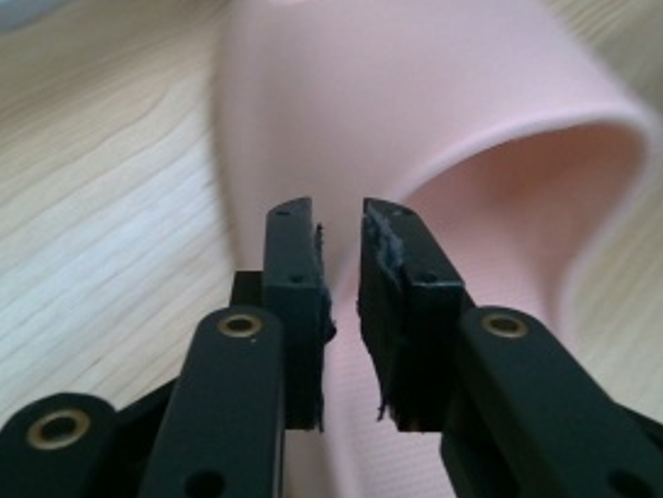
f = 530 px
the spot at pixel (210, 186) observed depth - 17.2 centimetres
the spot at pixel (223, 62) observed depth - 18.5 centimetres
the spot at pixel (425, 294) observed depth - 7.6 centimetres
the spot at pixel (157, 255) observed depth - 15.9 centimetres
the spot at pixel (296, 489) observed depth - 14.6 centimetres
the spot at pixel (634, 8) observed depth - 27.3 centimetres
